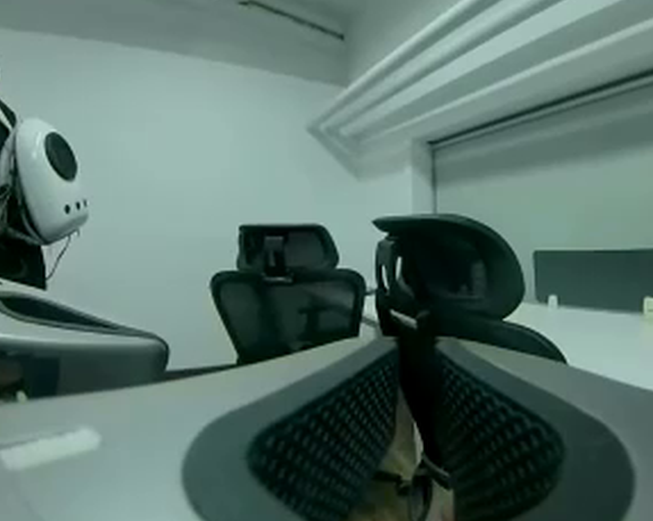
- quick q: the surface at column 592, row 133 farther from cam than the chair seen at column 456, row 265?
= yes
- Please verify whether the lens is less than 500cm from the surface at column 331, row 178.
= yes
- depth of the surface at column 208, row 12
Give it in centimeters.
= 245.1
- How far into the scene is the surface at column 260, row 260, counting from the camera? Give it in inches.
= 44.3
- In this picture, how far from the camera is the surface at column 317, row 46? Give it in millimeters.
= 2839
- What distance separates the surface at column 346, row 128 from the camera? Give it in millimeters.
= 2742
